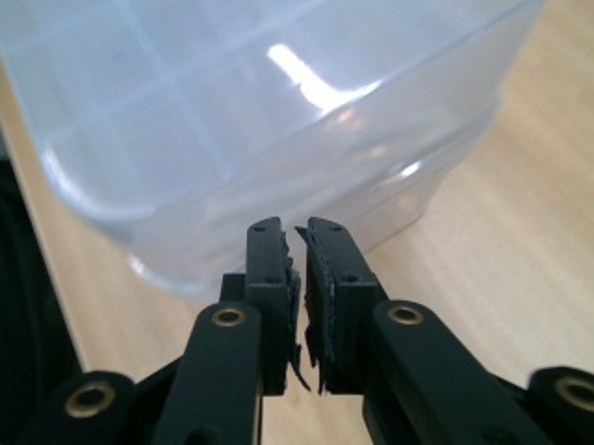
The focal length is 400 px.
Prompt: depth from camera for pixel (232, 371)
Response: 57 mm

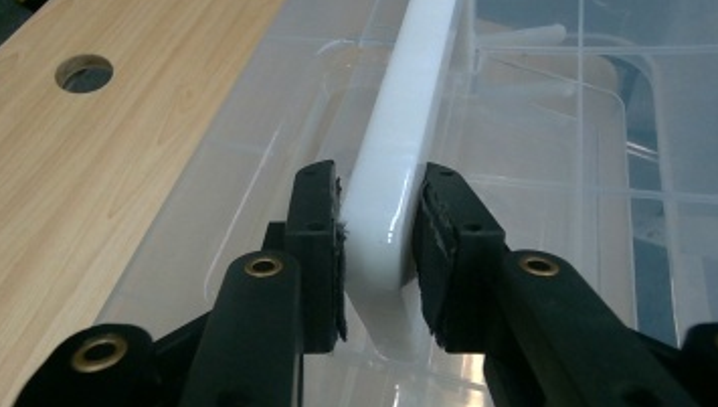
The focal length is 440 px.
Prompt: depth from camera for pixel (403, 96)
Response: 125 mm

